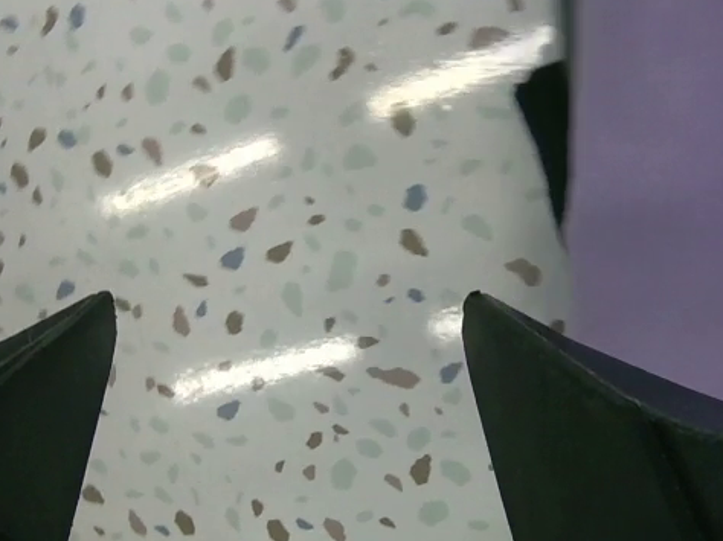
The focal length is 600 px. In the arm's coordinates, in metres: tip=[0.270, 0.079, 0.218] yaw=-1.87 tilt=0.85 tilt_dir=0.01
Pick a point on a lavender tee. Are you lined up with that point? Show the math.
Lavender tee: at (670, 151)
Where the gripper would land if lowered vertically: (410, 241)
Offset right in the picture ~ 0.106 m
Offset up in the picture ~ 0.043 m
Picture right, in the arm's axes = (cos(yaw), sin(yaw)) = (cos(-1.87), sin(-1.87)) = (-0.295, -0.956)
Picture up, in the arm's axes = (-sin(yaw), cos(yaw)) = (0.956, -0.295)
Move = offset right * picture right + offset up * picture up = 0.106 * (-0.295, -0.956) + 0.043 * (0.956, -0.295) = (0.010, -0.114) m
Goal = tip + move = (0.270, 0.079) + (0.010, -0.114) = (0.280, -0.035) m
Distance to move = sqrt(0.010**2 + (-0.114)**2) = 0.114 m
Lined up (within 0.02 m)? 0.114 >= 0.02, so no
